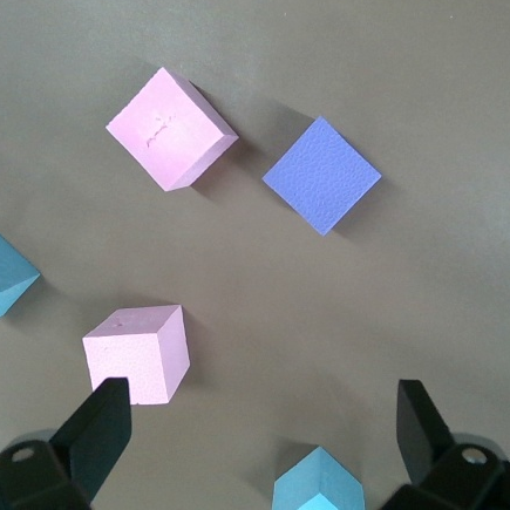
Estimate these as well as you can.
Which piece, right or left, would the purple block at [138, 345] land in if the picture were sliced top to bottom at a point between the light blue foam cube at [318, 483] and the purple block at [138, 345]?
Left

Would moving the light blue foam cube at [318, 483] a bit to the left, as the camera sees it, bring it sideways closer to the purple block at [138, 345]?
Yes

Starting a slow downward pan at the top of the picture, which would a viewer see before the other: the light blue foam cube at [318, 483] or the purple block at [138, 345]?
The purple block

